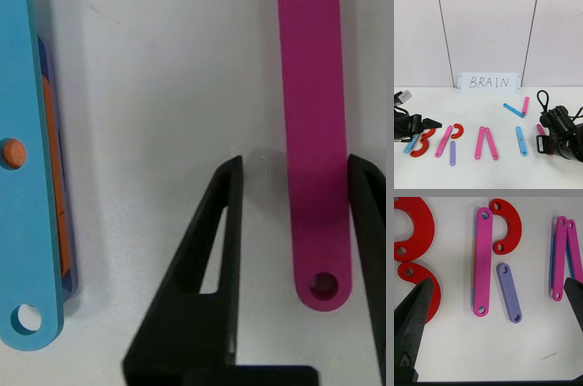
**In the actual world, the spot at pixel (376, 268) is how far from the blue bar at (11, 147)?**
About 0.109 meters, straight-line.

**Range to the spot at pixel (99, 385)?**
0.144 meters.

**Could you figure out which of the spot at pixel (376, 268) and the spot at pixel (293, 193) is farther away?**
I'd go with the spot at pixel (293, 193).

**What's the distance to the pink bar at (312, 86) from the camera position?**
0.110 meters.

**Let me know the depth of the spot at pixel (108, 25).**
Roughly 0.130 meters from the viewpoint.

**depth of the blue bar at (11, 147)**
0.131 meters.

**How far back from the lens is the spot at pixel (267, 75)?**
It's about 0.122 meters away.

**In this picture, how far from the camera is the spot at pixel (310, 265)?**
I'd estimate 0.118 meters.

